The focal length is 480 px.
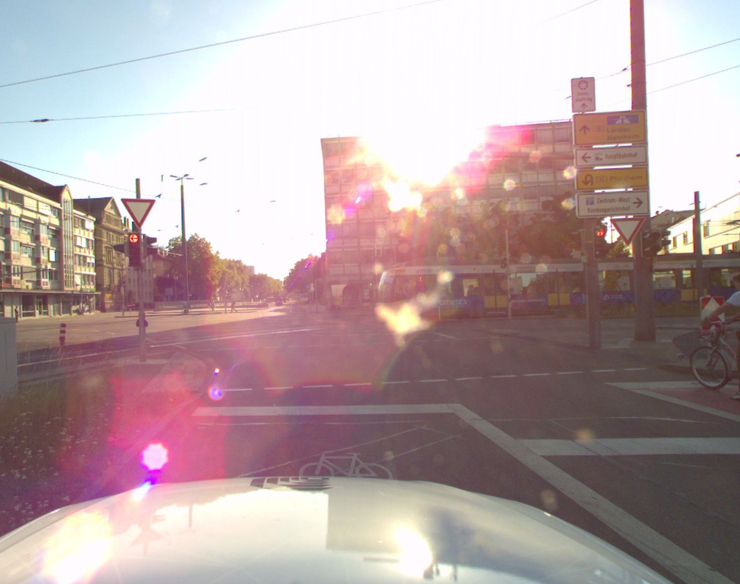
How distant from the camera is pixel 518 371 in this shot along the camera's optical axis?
9963mm

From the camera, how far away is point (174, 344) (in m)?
15.3

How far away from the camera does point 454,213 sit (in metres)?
51.0

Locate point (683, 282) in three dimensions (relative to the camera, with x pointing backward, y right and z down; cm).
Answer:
(-3254, 1815, -55)

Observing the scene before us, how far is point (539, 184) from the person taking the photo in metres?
57.0

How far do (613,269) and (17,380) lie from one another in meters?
32.4

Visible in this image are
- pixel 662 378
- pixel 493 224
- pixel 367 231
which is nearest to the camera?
pixel 662 378

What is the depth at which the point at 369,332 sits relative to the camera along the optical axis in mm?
19690

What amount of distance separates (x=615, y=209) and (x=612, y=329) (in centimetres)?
664

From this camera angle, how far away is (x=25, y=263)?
181ft

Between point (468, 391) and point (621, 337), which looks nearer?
point (468, 391)

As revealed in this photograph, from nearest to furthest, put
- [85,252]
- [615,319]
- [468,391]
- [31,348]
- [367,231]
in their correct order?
[31,348] → [468,391] → [615,319] → [367,231] → [85,252]

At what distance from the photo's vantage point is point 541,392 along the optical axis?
794 centimetres

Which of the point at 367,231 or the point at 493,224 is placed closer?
the point at 493,224

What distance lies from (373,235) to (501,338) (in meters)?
40.1

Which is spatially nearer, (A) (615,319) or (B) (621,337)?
(B) (621,337)

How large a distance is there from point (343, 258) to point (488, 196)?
17.2 meters

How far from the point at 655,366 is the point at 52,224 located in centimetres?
7241

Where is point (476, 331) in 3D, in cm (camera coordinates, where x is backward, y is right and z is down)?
(-1907, 382, 147)

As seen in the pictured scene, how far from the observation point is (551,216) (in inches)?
2251

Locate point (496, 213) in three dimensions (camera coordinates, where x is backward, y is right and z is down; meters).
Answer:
(-49.35, 11.67, -7.44)

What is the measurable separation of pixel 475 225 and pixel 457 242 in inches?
212

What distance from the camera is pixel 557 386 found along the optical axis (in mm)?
8494
